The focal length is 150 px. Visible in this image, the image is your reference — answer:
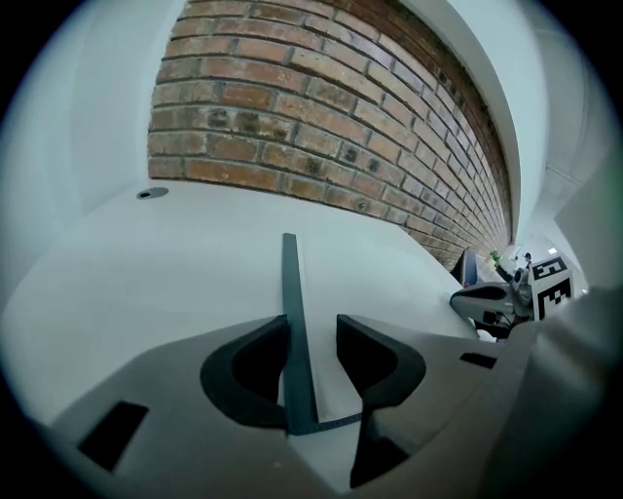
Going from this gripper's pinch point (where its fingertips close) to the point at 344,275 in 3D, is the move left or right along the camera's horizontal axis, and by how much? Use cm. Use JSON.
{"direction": "right", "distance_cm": 3.1}

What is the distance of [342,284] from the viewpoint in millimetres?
165

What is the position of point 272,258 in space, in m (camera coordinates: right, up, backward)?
(-0.046, -0.015, -0.165)

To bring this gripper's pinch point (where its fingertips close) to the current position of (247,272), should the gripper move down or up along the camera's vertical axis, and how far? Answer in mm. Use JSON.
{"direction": "up", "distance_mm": 27}

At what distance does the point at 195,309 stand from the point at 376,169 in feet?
1.565

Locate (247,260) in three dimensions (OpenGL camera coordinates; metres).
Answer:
(-0.069, -0.016, -0.150)

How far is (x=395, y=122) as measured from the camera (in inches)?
11.86

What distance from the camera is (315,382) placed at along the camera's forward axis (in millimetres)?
82

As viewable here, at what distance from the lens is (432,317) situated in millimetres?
158

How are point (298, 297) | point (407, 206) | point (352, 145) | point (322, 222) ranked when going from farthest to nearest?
point (407, 206), point (352, 145), point (322, 222), point (298, 297)

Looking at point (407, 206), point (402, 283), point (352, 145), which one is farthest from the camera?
point (407, 206)

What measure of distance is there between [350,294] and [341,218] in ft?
0.774

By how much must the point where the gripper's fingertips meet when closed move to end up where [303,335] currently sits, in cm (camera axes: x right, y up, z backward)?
(-1.6, -2.4, -0.5)

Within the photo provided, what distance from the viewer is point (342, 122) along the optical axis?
287 mm

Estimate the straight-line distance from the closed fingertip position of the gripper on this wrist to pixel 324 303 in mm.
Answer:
26

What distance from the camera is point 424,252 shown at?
37.4cm

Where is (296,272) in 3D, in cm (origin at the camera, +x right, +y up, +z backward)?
(-1.8, -2.9, -15.9)

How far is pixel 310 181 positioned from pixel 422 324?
368 mm

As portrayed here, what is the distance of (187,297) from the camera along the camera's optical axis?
0.093m

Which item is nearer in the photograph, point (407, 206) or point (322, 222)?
point (322, 222)

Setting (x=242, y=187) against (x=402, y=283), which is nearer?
(x=402, y=283)

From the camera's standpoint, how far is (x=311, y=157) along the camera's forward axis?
325mm

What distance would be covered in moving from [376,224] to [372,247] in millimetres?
172

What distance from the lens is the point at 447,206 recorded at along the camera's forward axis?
21.23 inches

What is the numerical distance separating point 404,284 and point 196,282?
26.4 cm

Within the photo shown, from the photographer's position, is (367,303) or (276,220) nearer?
(367,303)

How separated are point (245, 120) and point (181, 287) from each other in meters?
0.336
